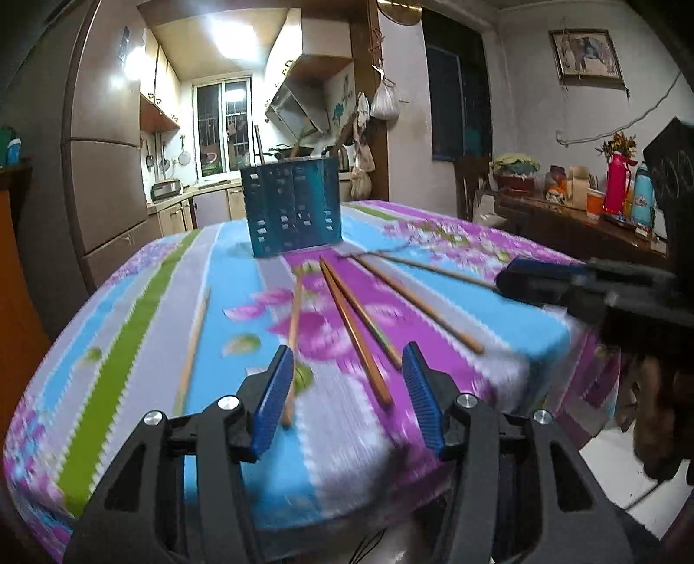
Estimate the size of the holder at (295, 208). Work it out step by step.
Actual size: about 14.6 cm
Opposite edges: (245, 214), (340, 197)
Size in the image = sqrt((340 - 245)^2 + (214 - 197)^2) = 97 px
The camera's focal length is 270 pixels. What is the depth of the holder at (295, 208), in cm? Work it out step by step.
Distance = focal length * actual size / size in the image = 270 * 14.6 / 97 = 40.6 cm
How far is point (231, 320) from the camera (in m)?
0.23
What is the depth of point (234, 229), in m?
0.60
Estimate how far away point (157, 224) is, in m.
1.27
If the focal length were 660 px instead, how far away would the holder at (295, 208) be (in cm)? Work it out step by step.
Distance = focal length * actual size / size in the image = 660 * 14.6 / 97 = 99.3 cm
